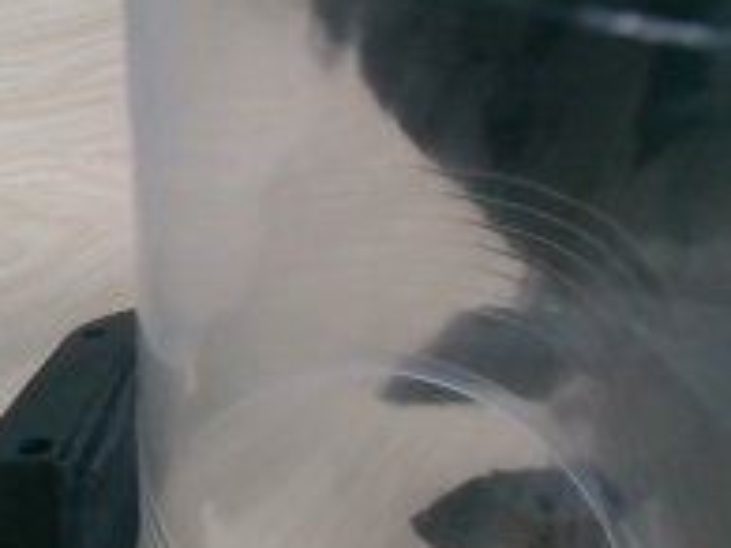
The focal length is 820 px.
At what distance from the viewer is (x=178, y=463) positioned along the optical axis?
8.2 cm

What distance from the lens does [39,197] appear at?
0.900 feet

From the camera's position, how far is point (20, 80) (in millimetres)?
304

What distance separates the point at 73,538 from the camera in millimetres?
70

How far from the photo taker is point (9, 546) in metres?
0.068

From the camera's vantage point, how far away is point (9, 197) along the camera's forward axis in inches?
10.45

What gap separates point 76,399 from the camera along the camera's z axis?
78mm

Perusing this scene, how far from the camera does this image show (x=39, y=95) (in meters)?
0.306

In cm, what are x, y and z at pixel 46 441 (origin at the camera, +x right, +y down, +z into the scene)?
(-2.9, 1.5, 7.1)

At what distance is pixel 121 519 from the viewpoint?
3.17 inches
